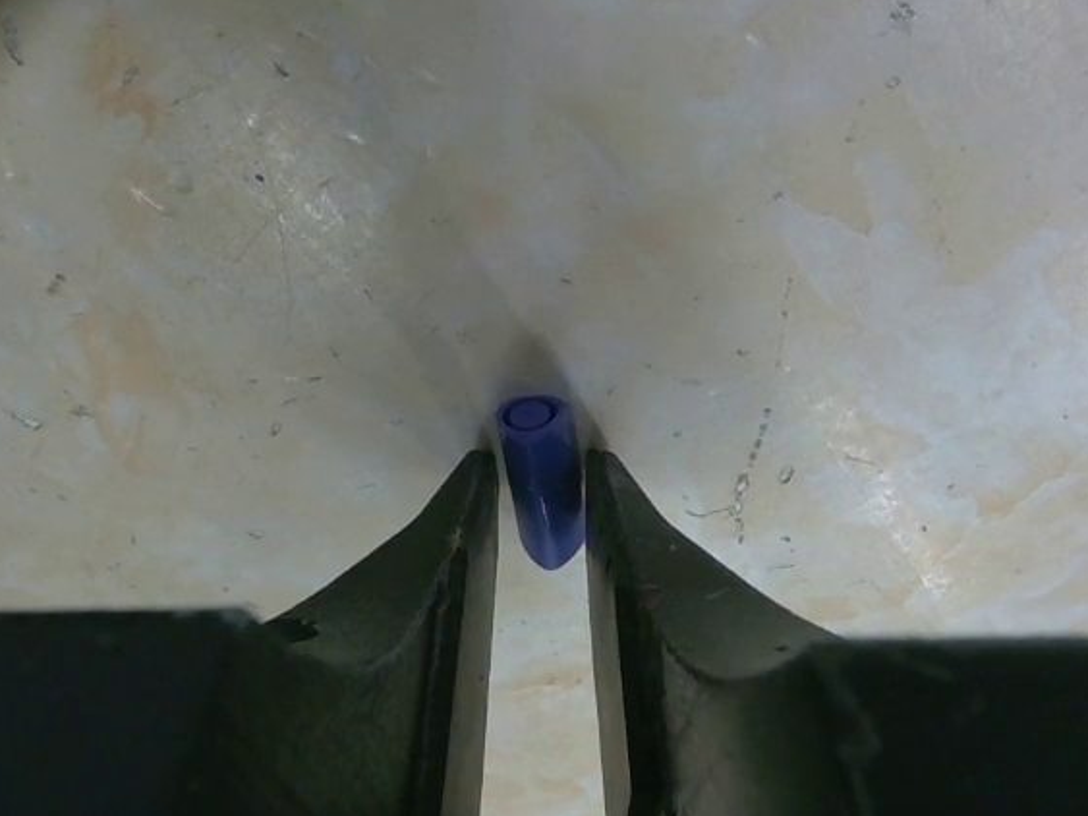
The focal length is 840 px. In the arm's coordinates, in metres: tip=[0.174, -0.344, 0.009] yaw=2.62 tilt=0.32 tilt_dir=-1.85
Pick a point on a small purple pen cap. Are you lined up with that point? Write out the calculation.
Small purple pen cap: pixel (536, 418)
Spot straight below the gripper: (541, 470)
Error right in the image ≈ 0.000 m
Error up in the image ≈ 0.014 m
Image right, in the arm's axes = (cos(yaw), sin(yaw)) = (cos(2.62), sin(2.62)) = (-0.867, 0.498)
Image up, in the arm's axes = (-sin(yaw), cos(yaw)) = (-0.498, -0.867)
Move = error right × image right + error up × image up = 0.000 × (-0.867, 0.498) + 0.014 × (-0.498, -0.867) = (-0.007, -0.012) m
Target = tip + move = (0.174, -0.344) + (-0.007, -0.012) = (0.167, -0.356) m
Distance to move = √((-0.007)² + (-0.012)²) = 0.014 m
Lined up (within 0.02 m)? 0.014 < 0.02, so yes
